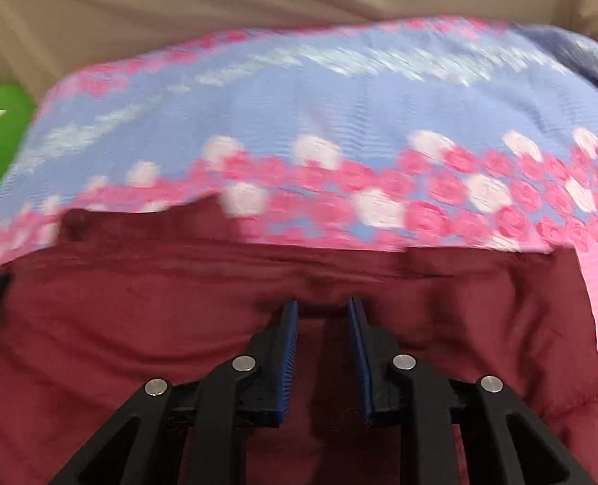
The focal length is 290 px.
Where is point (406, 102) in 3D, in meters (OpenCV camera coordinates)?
(0.104, -0.138, 0.247)

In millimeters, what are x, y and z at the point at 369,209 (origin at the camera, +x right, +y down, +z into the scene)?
(50, -24, 204)

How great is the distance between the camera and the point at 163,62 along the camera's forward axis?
388 mm

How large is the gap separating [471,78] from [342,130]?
0.594 ft

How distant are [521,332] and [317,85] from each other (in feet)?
0.915

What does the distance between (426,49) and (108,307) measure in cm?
41.5

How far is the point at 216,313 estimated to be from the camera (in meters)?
0.134

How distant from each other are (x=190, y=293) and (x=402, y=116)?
23.1cm

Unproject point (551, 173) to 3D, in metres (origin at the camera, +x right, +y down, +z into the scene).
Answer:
(0.223, -0.061, 0.180)

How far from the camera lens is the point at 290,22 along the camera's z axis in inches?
13.61

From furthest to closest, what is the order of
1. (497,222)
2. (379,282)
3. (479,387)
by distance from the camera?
(497,222) → (379,282) → (479,387)

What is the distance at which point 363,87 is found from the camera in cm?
26.2

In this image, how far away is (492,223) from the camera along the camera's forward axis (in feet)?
0.571

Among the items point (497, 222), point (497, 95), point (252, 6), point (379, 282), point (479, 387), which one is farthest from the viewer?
point (252, 6)

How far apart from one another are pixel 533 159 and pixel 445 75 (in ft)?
0.468

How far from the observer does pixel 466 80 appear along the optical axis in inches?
9.90

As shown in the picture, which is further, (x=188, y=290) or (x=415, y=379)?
(x=188, y=290)

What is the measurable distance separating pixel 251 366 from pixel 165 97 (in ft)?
1.255

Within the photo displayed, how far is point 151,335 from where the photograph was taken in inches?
5.00

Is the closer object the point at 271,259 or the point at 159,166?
the point at 271,259

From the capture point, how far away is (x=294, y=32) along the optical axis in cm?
34.8

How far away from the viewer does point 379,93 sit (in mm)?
257

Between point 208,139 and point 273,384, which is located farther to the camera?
point 208,139
